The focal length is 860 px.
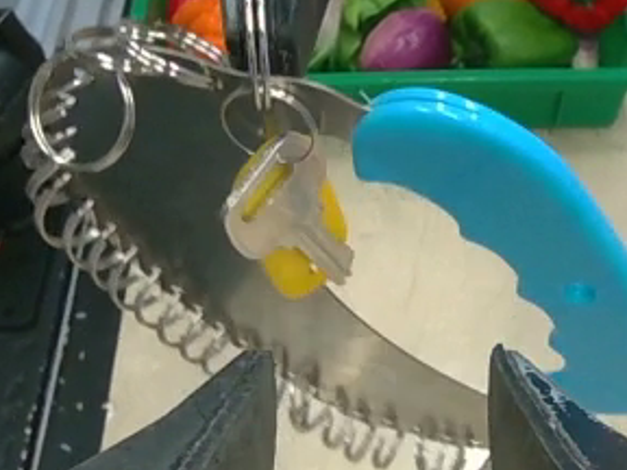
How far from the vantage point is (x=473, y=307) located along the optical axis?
538 mm

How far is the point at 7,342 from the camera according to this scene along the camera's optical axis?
0.542m

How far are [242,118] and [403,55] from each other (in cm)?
45.7

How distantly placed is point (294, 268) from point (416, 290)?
1.268ft

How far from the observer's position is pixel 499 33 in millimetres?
600

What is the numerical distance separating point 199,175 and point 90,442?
15.08 inches

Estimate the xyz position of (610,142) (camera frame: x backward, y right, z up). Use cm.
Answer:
(-61.8, 21.9, 6.8)

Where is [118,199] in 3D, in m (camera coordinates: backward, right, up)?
(-0.164, -0.036, 0.007)

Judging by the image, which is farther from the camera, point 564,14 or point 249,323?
point 564,14

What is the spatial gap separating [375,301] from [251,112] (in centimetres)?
40.1

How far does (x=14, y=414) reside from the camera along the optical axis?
0.512 meters

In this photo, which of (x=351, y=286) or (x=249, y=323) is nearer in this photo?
(x=249, y=323)

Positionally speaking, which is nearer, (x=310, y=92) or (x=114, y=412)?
(x=310, y=92)

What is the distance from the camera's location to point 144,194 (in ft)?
0.532

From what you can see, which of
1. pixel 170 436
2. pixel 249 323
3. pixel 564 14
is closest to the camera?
pixel 170 436

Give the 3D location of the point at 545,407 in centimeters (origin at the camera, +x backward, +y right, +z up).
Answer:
(-10.9, 3.0, -2.3)

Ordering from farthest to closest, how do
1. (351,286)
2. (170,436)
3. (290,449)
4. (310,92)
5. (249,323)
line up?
(351,286), (290,449), (249,323), (310,92), (170,436)

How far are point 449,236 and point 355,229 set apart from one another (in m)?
0.063

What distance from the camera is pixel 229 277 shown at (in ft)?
0.562

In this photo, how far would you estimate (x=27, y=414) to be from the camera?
1.680ft

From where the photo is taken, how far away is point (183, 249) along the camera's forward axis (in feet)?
0.550

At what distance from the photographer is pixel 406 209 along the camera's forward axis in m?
0.590

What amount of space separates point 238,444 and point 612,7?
1.863 feet
